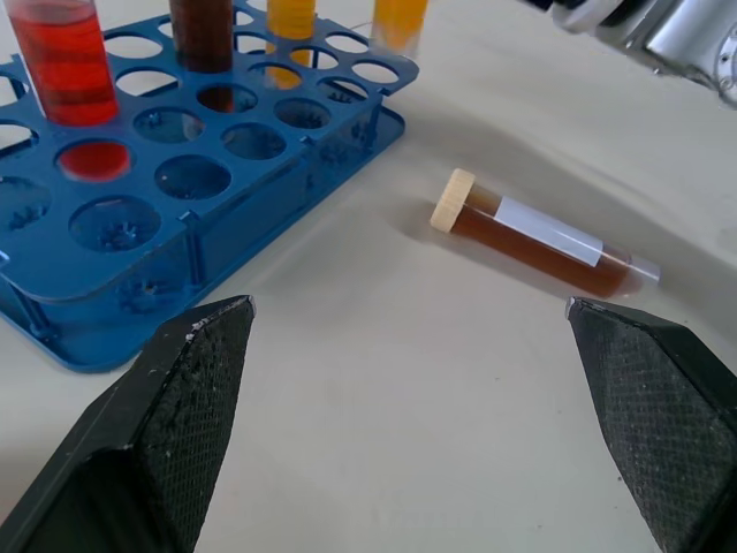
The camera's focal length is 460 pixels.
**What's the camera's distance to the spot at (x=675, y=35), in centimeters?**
Approximately 18.8 centimeters.

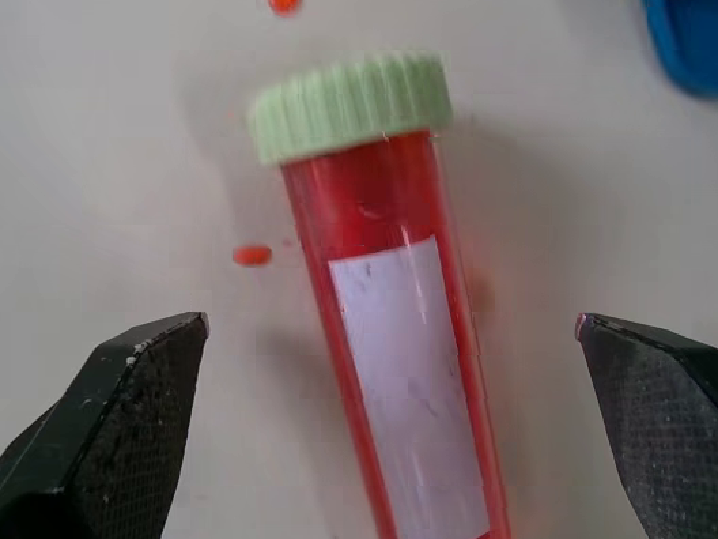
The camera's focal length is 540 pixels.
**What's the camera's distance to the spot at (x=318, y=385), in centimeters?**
Approximately 12.2 centimeters.

